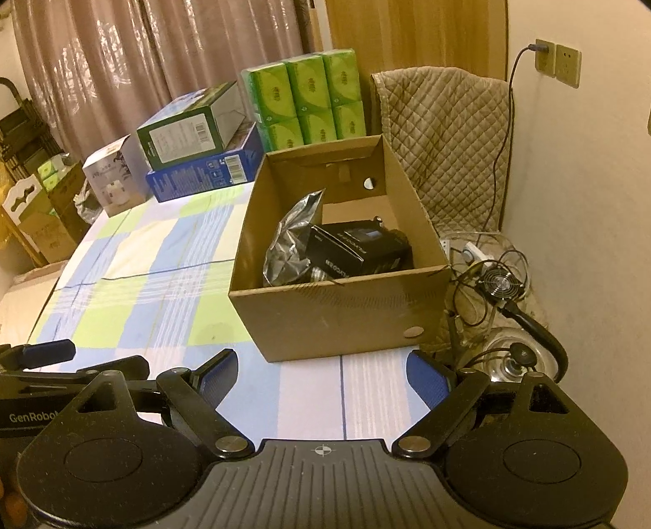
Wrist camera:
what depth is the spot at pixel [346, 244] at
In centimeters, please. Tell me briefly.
Estimated at 35.2 cm.

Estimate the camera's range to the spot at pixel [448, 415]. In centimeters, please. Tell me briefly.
Close to 6.6 cm.

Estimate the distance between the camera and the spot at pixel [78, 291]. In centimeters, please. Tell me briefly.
Around 54.7 cm.

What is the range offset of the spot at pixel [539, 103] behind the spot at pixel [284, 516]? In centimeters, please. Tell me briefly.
By about 54.4 cm.

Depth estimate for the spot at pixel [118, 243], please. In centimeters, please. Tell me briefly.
Close to 64.6 cm.

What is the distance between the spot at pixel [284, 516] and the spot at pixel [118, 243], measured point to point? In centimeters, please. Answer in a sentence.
The distance is about 79.3 cm.

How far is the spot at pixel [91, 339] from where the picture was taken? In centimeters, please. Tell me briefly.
Somewhere near 44.3 cm.

